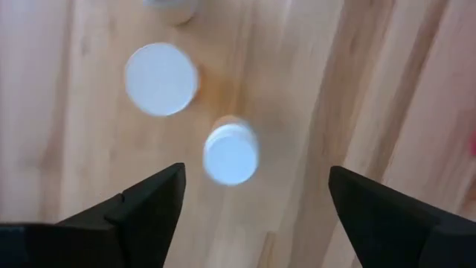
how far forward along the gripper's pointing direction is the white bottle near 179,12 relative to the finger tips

I'd say 3.9 in.

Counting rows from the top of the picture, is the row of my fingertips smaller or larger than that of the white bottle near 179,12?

The row number is larger for the fingertips.

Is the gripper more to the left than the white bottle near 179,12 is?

Nope.

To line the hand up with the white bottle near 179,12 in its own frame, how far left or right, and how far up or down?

It's 2.1 in left and 3.2 in up in the gripper's frame.

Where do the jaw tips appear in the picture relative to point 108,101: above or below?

The jaw tips appear below point 108,101 in the picture.

